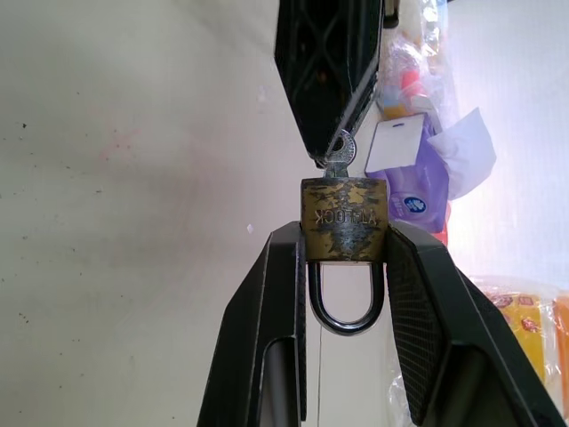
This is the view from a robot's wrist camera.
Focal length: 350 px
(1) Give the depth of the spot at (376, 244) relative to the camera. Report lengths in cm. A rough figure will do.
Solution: Estimated at 9 cm.
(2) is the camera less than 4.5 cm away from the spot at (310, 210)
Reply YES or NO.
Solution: NO
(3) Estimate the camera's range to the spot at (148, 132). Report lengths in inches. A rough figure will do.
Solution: It's 6 in away.
